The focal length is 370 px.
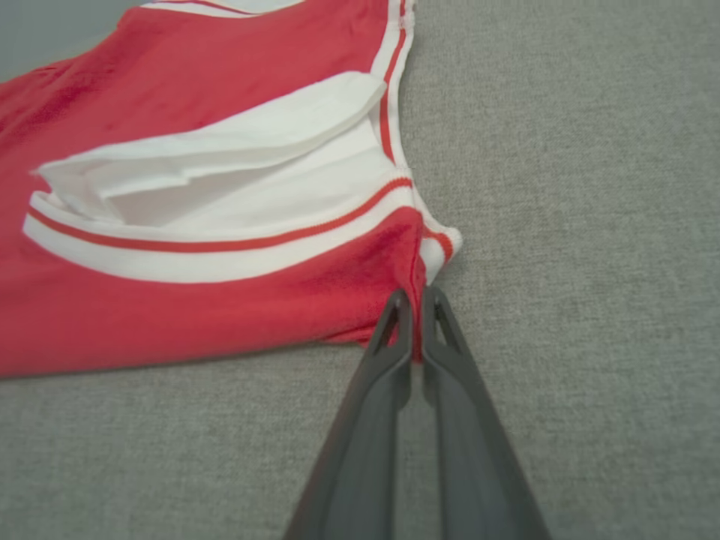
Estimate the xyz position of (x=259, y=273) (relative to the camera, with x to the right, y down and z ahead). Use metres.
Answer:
(-0.031, 0.001, 0.121)

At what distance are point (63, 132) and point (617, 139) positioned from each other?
271 millimetres

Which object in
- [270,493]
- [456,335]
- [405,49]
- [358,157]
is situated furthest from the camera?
[405,49]

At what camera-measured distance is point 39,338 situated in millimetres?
139

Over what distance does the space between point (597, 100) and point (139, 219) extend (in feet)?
0.57

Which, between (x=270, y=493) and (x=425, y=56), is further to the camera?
(x=425, y=56)

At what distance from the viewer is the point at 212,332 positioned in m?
0.12

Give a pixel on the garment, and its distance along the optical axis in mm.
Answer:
(148, 315), 129 mm

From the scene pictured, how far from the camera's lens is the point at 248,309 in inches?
4.68

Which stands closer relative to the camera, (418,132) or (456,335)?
(456,335)

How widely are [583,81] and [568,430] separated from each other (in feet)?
0.43

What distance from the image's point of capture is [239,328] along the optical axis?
118mm

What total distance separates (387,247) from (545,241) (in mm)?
49

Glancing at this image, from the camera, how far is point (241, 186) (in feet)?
0.46

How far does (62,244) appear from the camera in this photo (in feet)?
0.47

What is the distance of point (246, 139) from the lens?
0.14 meters

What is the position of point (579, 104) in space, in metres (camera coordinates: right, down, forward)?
(0.084, -0.064, 0.131)

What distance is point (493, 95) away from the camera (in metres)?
0.14
